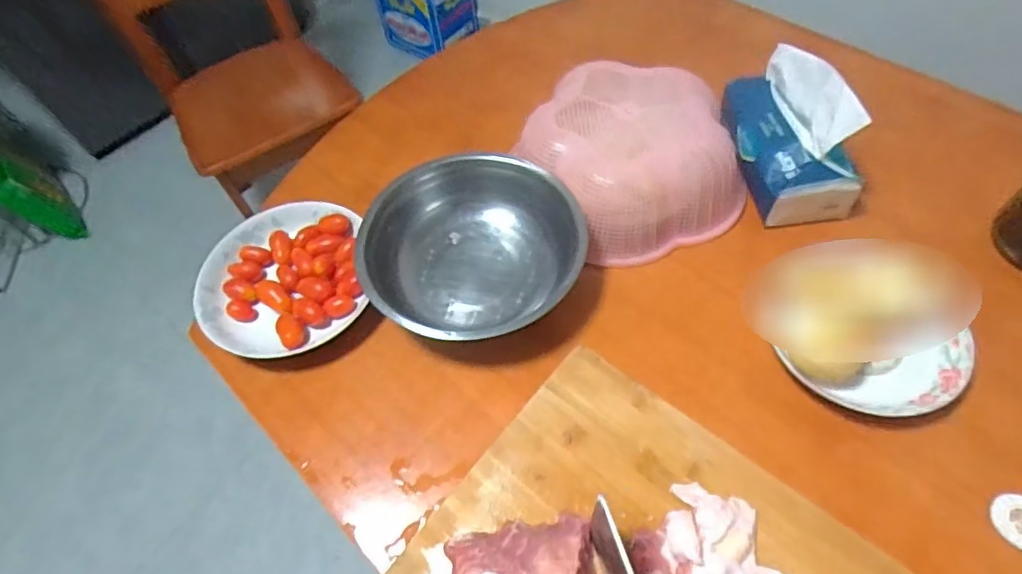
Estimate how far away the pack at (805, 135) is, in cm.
60.3
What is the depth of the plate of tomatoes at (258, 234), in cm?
59.3
